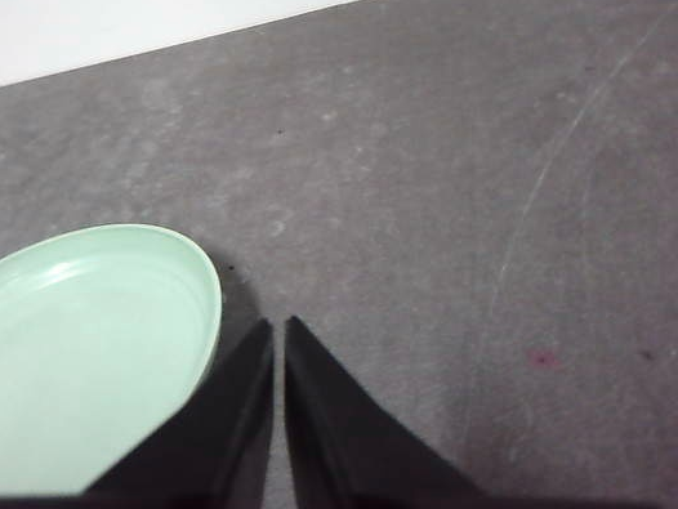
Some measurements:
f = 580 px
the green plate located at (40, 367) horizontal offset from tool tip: left: 12.7 cm
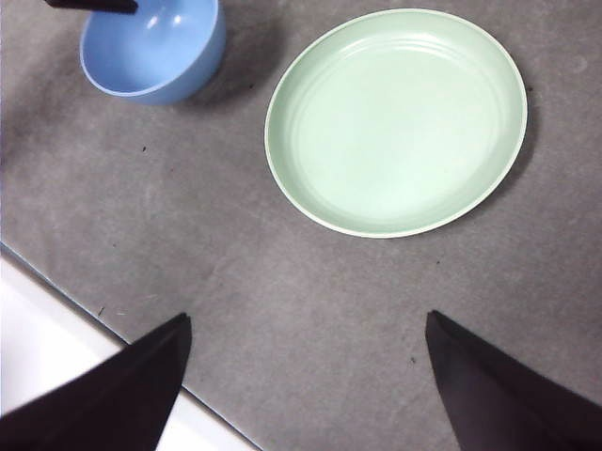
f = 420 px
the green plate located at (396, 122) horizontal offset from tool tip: right: 7.4 cm
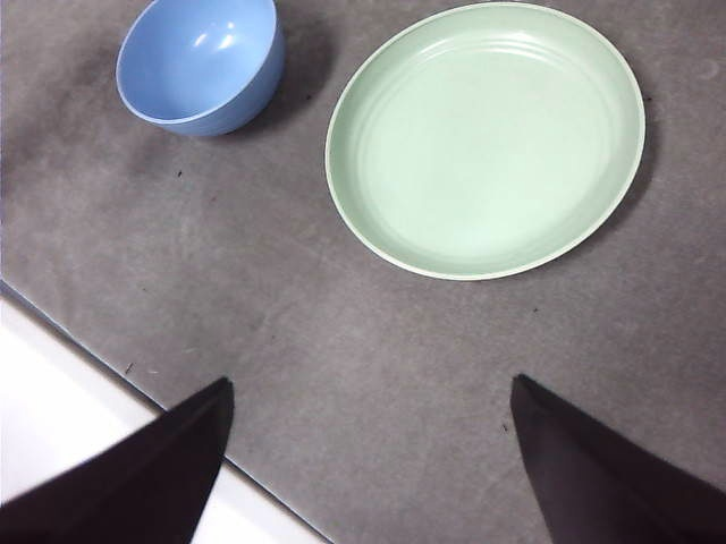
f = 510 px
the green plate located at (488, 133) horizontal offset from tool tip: right: 8.0 cm
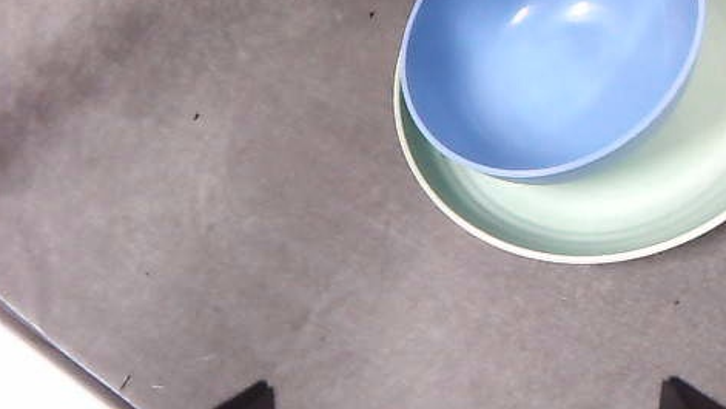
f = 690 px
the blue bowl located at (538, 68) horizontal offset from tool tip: right: 3.7 cm
